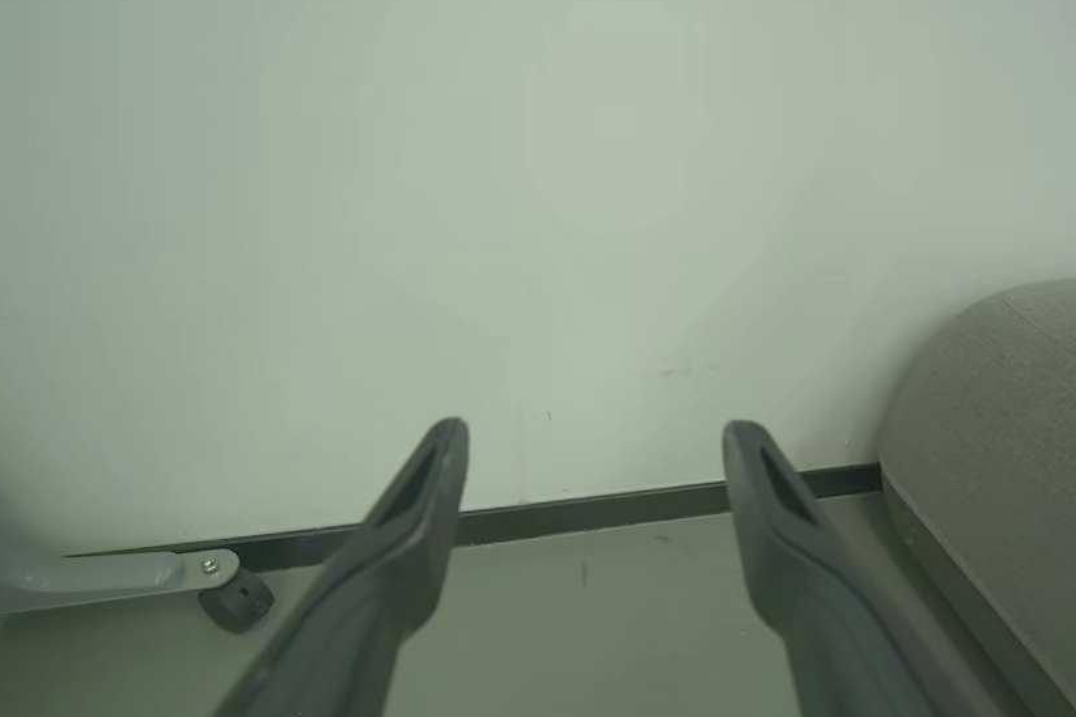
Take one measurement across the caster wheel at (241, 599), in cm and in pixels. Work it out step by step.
Physical span ~ 5.6 cm
Edges: (212, 619), (265, 584)
Apparent span = sqrt((265 - 212)**2 + (619 - 584)**2) = 64 px
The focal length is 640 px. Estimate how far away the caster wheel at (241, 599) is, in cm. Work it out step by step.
Distance from the camera = focal length * physical span / apparent span = 640 * 5.6 / 64 = 56.0 cm
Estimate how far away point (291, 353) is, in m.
0.53
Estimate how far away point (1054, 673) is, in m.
0.51
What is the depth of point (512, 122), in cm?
46.2
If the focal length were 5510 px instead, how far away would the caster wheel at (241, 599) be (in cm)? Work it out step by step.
Distance from the camera = focal length * physical span / apparent span = 5510 * 5.6 / 64 = 482.1 cm
